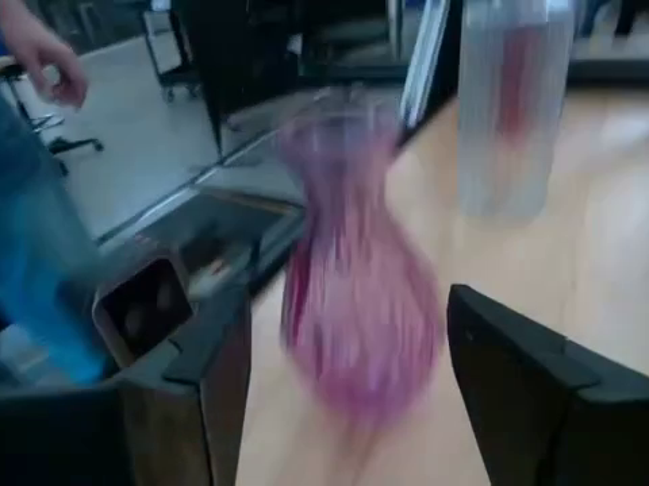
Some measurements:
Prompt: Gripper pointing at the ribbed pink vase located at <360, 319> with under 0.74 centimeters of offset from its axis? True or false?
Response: false

